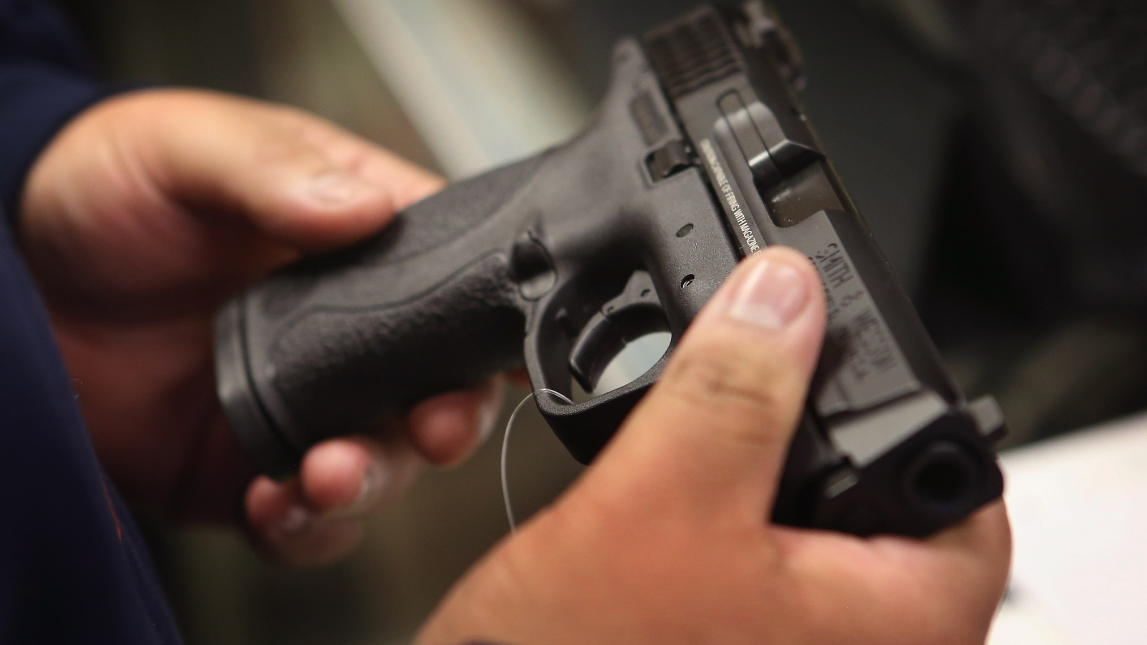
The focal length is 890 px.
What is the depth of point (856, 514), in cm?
12.3
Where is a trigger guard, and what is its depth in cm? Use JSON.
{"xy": [559, 378], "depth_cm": 17.0}
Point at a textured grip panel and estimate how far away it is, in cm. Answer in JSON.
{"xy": [379, 320], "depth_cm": 17.9}
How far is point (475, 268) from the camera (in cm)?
17.5
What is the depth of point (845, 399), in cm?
12.4
